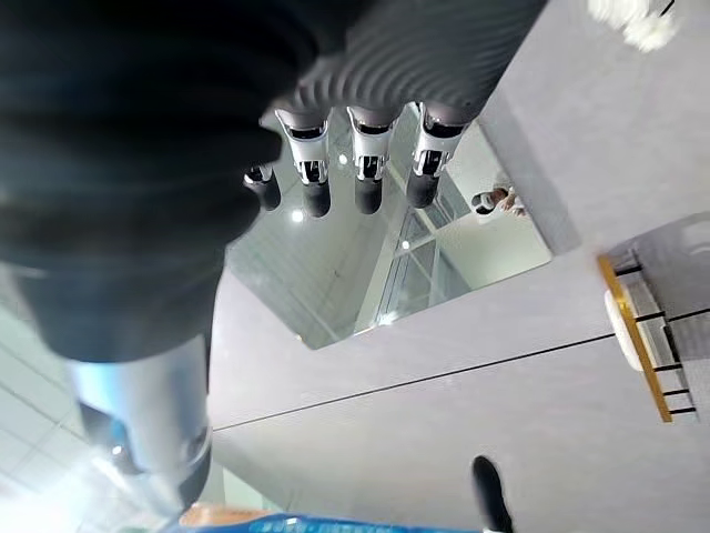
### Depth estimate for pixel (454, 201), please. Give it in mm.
approximately 580 millimeters

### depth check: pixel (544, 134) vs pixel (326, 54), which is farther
pixel (544, 134)

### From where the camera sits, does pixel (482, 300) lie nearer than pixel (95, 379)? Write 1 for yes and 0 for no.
0

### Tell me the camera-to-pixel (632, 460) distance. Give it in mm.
approximately 804 millimeters

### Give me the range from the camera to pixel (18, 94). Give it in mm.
approximately 37 millimeters

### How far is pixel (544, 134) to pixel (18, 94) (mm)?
approximately 583 millimeters

